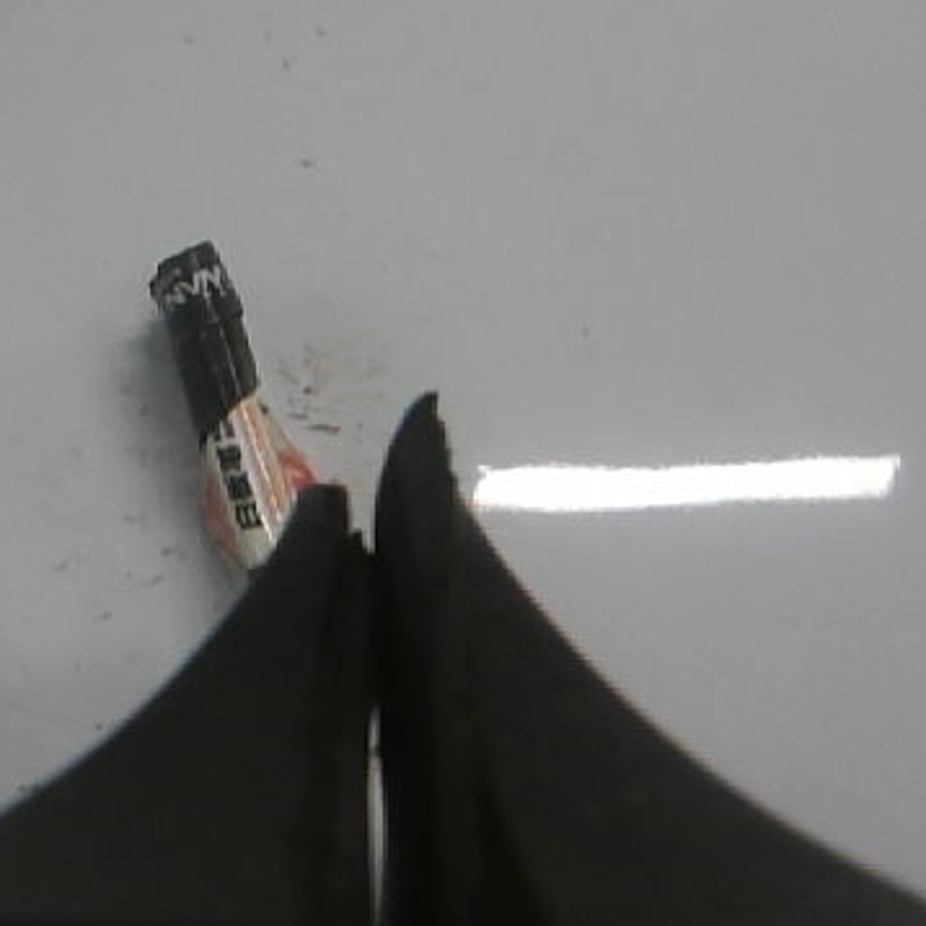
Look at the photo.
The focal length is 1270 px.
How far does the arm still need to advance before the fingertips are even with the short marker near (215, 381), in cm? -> About 19.0cm along the axis.
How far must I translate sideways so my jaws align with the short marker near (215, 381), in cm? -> For the short marker near (215, 381): 3.9cm left.
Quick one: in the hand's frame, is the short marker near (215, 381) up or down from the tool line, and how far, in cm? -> The gripper should go 6.0cm down.
